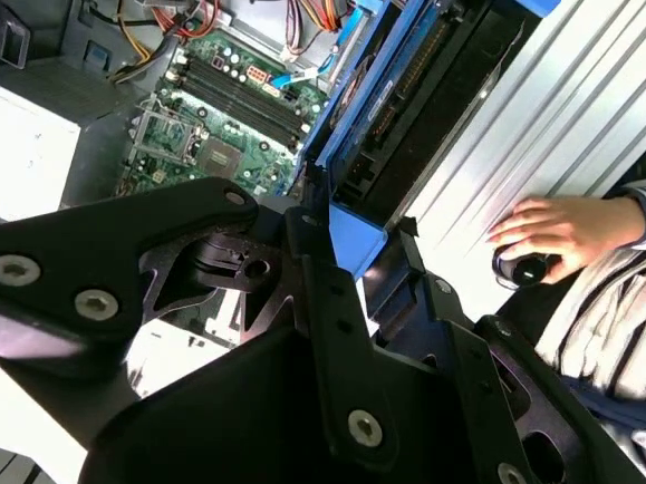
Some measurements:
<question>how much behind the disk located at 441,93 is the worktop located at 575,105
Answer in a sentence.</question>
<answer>Along the optical axis, the worktop located at 575,105 lies beyond the disk located at 441,93 by 344 mm.</answer>
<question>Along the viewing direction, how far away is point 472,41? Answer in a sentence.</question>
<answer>The range from the camera to point 472,41 is 126 mm.</answer>
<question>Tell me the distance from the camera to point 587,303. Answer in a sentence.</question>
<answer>The camera sees point 587,303 at a depth of 740 mm.</answer>
